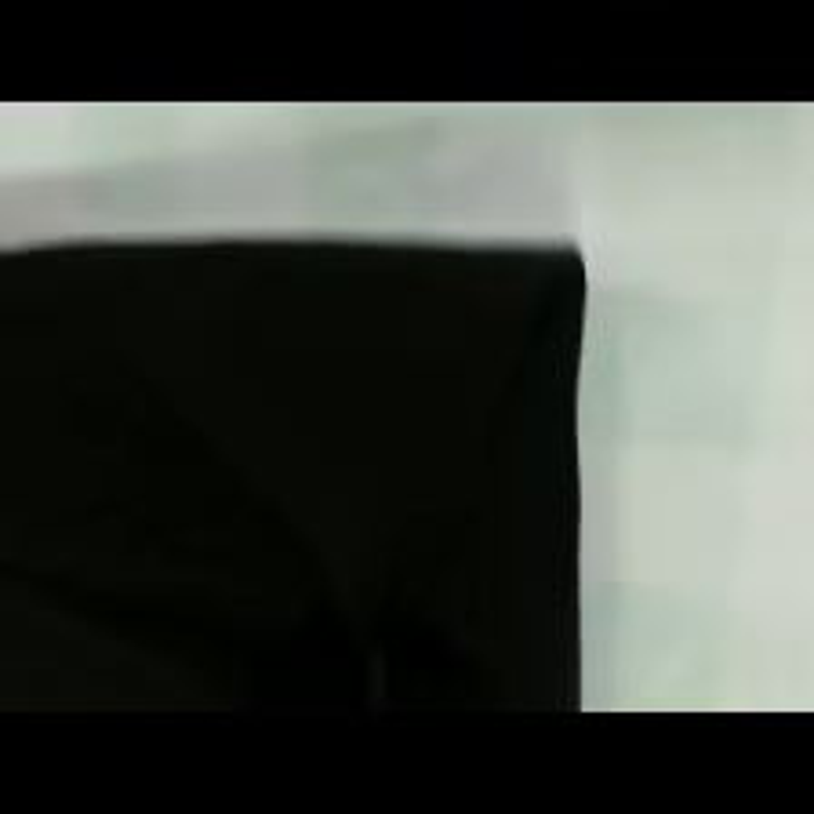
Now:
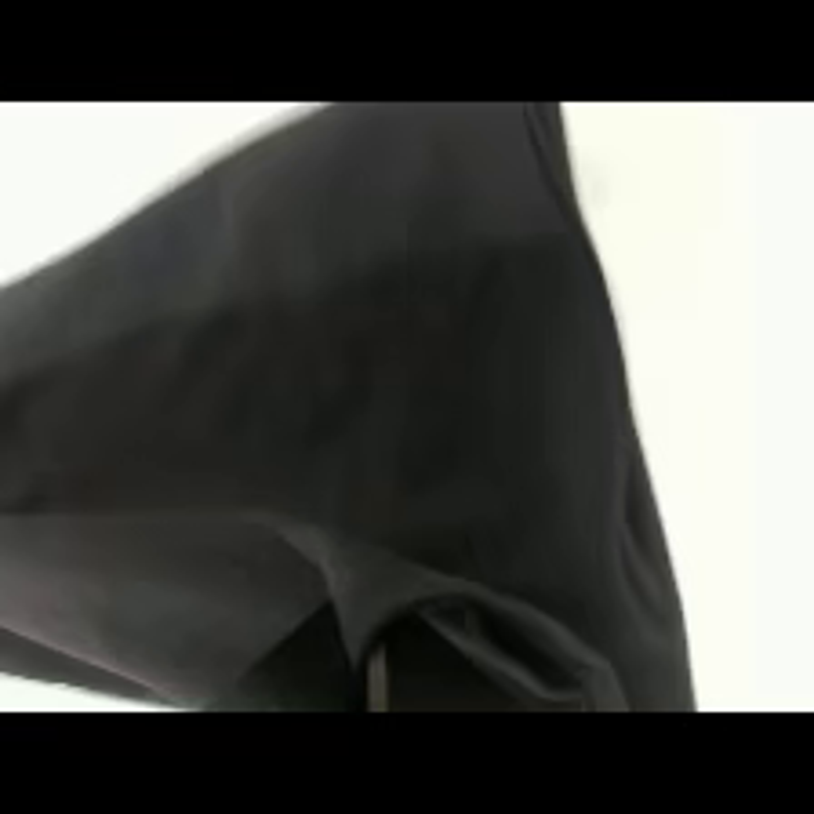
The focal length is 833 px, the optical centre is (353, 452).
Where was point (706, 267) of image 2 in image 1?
[651, 494]
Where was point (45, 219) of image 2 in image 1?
out of view
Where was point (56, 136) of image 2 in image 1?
out of view
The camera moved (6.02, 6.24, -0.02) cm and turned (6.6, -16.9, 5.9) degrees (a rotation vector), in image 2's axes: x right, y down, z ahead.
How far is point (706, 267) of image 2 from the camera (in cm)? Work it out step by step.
Same point in image 1: (651, 494)
Lens distortion: small
With the camera's turn undone = (651, 494) rotated by (-6.6, 16.9, -5.9) degrees = (986, 556)
Disparity in y = 556 − 267 = 289 px
Pixels from centre = 556 − 452 = 104 px
Depth = (focal length × move down − pixels from centre × move ahead) / disparity = (833 × 6.24 − 104 × (-0.02)) / 289 = (5197.92 − (-2.08)) / 289 = 5200 / 289 = 18.0 cm
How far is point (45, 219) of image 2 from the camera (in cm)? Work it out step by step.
Same point in image 1: out of view, so can't triangulate
Depth ≈ 31.5 cm
